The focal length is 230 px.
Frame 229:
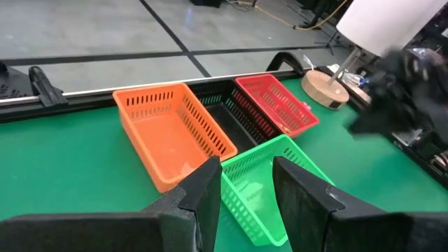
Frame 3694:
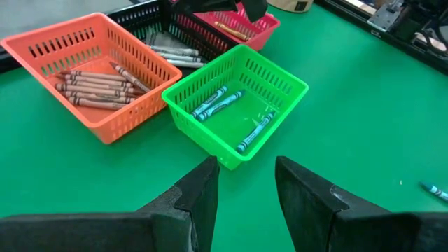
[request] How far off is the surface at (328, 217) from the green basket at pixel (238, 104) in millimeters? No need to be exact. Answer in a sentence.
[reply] Between the green basket at pixel (238, 104) and the surface at (328, 217), the distance is 269 millimeters.
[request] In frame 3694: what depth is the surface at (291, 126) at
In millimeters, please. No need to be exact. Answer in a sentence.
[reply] The surface at (291, 126) lies at roughly 326 millimeters from the camera.
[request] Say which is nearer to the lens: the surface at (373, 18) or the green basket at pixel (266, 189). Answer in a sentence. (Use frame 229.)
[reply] Of the surface at (373, 18) and the green basket at pixel (266, 189), nearest the camera position is the green basket at pixel (266, 189).
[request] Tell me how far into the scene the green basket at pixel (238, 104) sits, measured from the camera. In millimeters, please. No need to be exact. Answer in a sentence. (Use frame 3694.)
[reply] The z-distance from the camera to the green basket at pixel (238, 104) is 323 millimeters.
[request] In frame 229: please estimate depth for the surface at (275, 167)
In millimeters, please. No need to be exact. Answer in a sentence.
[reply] The surface at (275, 167) is at a depth of 102 millimeters.
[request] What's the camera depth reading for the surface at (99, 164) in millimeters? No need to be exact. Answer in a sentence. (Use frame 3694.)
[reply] As far as I can tell, the surface at (99, 164) is 238 millimeters from the camera.
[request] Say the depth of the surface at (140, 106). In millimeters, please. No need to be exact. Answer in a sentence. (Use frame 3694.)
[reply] The depth of the surface at (140, 106) is 232 millimeters.
